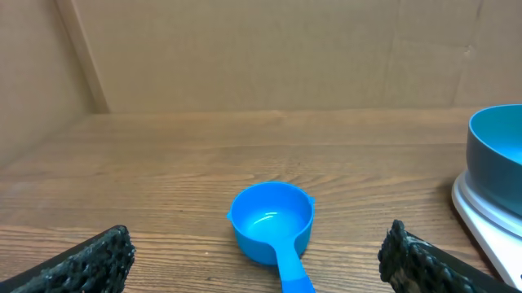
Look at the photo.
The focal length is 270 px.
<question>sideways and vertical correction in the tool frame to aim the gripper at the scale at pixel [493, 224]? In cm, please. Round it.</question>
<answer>The in-plane displacement from the gripper axis to the scale at pixel [493, 224] amounts to 23 cm right and 11 cm down.</answer>
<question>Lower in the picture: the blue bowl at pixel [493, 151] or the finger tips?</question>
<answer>In the picture, the finger tips appear lower than the blue bowl at pixel [493, 151].</answer>
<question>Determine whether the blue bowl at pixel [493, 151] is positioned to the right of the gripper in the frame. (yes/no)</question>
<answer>yes</answer>
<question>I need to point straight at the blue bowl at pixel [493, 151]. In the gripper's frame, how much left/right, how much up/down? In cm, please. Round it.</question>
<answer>To line the gripper up with the blue bowl at pixel [493, 151] in its own frame, it should move 21 cm right and 4 cm down.</answer>
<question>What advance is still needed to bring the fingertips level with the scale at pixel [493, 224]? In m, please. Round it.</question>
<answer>Something like 0.13 m.</answer>
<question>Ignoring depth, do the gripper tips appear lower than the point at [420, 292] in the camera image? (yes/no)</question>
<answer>No.</answer>
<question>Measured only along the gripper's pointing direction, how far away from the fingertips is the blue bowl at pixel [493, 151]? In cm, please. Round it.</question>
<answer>Something like 15 cm.</answer>
